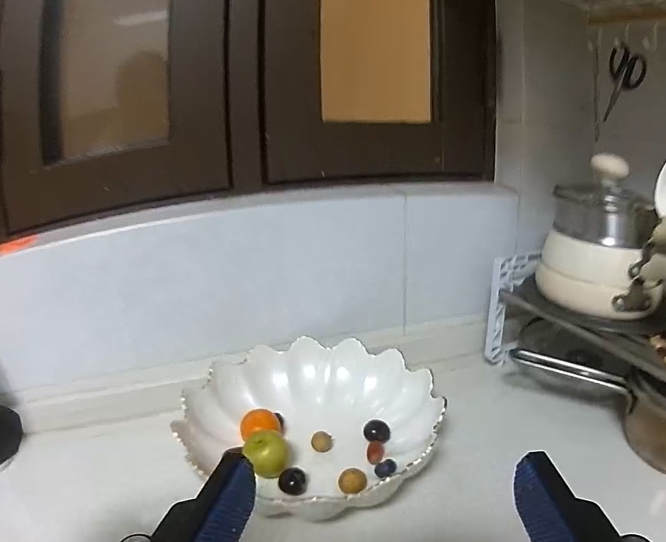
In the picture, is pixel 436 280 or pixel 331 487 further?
pixel 436 280

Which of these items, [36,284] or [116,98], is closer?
[36,284]

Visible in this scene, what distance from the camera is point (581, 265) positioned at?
444mm

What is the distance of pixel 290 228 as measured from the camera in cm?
53.8

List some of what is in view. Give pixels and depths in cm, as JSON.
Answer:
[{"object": "green apple", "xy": [267, 453], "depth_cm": 39.2}, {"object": "white scalloped bowl", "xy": [414, 393], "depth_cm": 46.8}, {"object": "pot rack", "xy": [627, 333], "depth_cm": 39.9}]

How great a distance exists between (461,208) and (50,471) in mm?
648

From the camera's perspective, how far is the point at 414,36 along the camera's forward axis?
58.8 cm

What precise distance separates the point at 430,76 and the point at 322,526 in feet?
2.007

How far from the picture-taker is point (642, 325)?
1.329ft

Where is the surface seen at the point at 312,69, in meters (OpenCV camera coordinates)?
(-0.034, -0.274, 0.551)

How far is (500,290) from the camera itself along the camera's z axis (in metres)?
0.558

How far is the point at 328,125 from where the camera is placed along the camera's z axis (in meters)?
0.580

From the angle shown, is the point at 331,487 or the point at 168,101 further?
the point at 168,101

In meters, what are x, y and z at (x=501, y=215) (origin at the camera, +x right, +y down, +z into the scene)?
(0.245, -0.087, 0.610)

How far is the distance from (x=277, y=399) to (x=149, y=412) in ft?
0.598

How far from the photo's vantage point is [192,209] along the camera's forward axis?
1.726 feet

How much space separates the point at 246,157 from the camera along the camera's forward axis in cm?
56.5

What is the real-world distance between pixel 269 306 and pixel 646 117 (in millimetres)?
540
